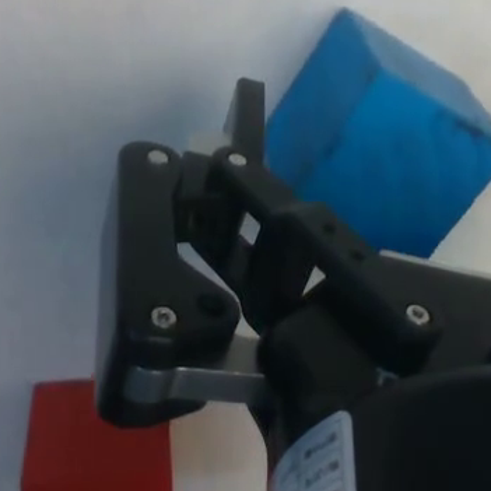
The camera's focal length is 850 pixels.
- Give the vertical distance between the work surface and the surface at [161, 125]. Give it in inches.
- 0.0 in
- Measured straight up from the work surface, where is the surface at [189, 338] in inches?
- 5.6 in
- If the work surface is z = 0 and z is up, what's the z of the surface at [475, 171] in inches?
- 2.3 in
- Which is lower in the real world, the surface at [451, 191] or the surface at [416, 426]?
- the surface at [451, 191]
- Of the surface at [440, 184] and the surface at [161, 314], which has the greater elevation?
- the surface at [161, 314]
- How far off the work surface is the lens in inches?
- 10.0 in
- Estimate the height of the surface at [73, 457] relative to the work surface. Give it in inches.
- 1.5 in
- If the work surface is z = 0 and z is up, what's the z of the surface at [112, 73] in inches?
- 0.0 in
